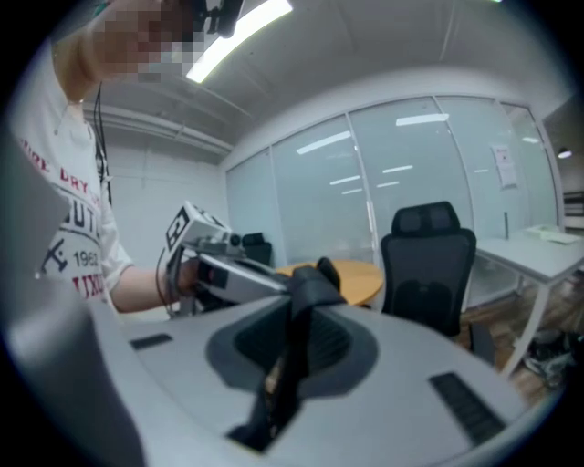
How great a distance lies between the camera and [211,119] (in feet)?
6.534

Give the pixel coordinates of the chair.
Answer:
(431, 265)

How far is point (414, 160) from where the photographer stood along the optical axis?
95.5 cm

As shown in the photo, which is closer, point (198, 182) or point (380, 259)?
point (380, 259)

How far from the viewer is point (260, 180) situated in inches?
70.75

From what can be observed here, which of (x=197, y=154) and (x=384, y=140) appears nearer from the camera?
(x=384, y=140)

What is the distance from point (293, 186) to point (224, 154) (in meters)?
1.604

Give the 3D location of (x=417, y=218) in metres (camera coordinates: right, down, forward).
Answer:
(0.643, -0.061, 0.582)

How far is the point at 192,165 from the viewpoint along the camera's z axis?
1.910m

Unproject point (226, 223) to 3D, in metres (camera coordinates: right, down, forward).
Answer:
(-1.150, -0.102, 2.179)

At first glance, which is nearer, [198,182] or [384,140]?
[384,140]

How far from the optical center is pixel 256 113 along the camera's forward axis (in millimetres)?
1787

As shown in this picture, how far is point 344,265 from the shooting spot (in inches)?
45.71

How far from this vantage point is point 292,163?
1.554m

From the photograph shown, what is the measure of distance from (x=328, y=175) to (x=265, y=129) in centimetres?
123.0

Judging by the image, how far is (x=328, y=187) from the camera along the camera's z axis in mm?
1373

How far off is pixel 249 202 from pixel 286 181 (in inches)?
25.90

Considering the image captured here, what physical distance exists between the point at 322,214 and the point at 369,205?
0.473m
